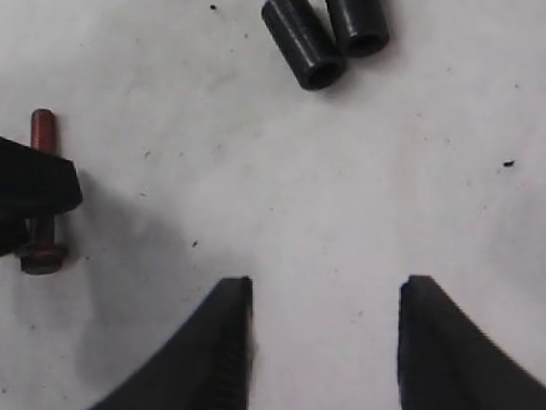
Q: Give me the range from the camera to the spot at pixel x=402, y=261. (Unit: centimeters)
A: Approx. 19 cm
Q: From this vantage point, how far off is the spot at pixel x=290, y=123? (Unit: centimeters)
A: Approx. 22 cm
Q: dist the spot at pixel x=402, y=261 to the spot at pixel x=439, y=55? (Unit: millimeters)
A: Approx. 67 mm
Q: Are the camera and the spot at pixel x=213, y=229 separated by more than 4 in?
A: Yes
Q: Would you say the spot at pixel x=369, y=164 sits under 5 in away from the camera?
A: No
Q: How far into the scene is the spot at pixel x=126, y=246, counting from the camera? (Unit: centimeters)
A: Approx. 25 cm
